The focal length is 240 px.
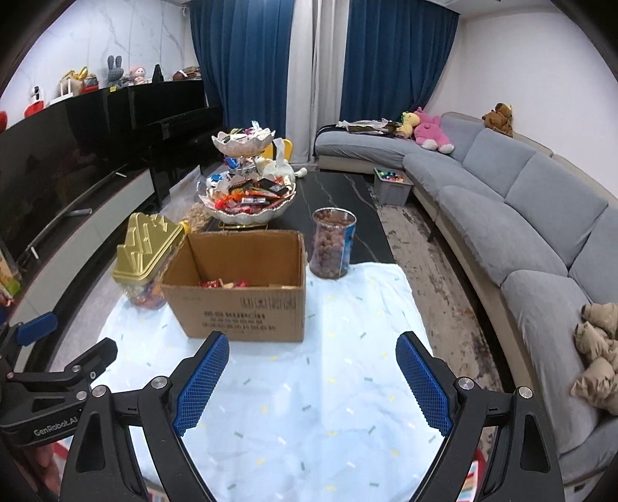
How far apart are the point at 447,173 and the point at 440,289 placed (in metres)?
0.81

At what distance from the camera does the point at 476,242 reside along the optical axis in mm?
835

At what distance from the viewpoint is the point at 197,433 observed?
277mm

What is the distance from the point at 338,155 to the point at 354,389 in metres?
1.85

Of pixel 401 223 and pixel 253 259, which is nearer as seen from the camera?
pixel 253 259

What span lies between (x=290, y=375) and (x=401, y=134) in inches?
96.13

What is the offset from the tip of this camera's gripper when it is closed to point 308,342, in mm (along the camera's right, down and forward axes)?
(-8, 107, 302)

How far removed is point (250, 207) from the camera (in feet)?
2.01

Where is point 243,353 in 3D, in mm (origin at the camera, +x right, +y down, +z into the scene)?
(-126, 162, 403)

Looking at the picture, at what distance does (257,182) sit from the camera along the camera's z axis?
71.3 cm

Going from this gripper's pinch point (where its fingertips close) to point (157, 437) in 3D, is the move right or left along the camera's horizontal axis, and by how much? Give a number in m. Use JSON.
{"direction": "left", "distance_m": 0.048}

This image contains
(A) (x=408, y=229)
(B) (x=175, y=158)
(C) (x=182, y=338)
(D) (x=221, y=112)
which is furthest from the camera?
(D) (x=221, y=112)

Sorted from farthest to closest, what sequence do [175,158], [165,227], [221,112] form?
[221,112], [175,158], [165,227]

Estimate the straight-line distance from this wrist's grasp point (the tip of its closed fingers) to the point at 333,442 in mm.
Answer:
285

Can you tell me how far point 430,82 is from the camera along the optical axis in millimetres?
1853

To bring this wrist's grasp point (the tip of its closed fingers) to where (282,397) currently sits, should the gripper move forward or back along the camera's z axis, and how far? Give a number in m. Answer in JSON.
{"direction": "forward", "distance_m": 0.217}

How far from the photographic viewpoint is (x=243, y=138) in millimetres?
577

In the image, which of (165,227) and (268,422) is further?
(165,227)

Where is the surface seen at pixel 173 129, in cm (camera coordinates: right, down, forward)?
(-108.6, -105.7, 139.6)

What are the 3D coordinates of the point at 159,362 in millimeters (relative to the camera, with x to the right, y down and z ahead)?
(-296, 187, 364)

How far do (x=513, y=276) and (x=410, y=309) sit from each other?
54.8 cm

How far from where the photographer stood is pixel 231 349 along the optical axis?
407 millimetres

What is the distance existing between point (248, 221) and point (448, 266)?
116.2 cm

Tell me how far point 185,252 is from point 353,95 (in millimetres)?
2591

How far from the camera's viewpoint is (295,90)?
79.18 inches

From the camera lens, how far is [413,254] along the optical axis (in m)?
1.31

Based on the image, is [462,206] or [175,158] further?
[175,158]
